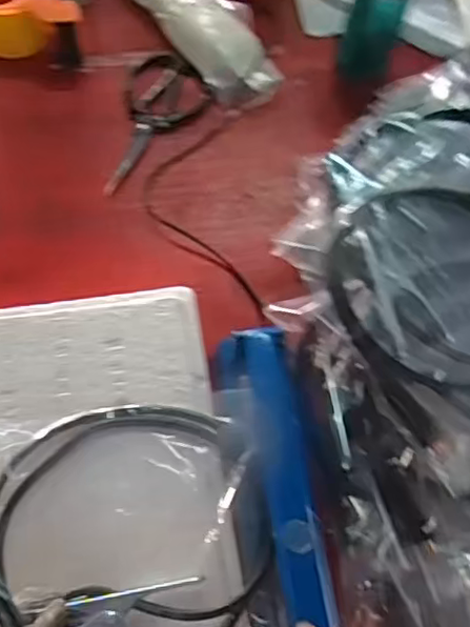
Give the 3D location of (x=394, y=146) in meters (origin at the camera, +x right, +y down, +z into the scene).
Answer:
(0.173, -0.181, 0.739)

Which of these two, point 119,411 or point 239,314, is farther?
point 239,314

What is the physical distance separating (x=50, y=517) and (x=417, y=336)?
37.1cm

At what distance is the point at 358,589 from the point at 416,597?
55 millimetres

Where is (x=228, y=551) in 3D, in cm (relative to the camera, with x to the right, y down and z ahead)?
(-0.5, 20.6, 54.5)

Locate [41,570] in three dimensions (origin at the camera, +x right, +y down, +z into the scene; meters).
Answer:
(-0.160, 0.213, 0.507)

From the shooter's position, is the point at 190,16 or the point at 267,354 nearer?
the point at 267,354

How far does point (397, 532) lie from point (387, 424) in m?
0.097

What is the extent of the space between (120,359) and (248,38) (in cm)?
47.2

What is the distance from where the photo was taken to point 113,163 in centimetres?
78.9

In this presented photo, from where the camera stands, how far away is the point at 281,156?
2.615 ft

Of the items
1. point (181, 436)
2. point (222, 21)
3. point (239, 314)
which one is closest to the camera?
point (181, 436)

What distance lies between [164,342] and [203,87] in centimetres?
37.9

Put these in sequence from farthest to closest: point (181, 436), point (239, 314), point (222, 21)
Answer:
point (222, 21) > point (239, 314) > point (181, 436)

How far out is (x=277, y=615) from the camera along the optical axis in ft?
1.675

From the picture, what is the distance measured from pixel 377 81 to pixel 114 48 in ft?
1.132

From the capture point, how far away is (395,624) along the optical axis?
561 mm

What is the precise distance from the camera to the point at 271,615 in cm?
50.9

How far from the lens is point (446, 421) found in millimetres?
602

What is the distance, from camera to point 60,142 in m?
0.797

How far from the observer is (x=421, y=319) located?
0.625 m

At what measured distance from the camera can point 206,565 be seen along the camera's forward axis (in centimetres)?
53.1
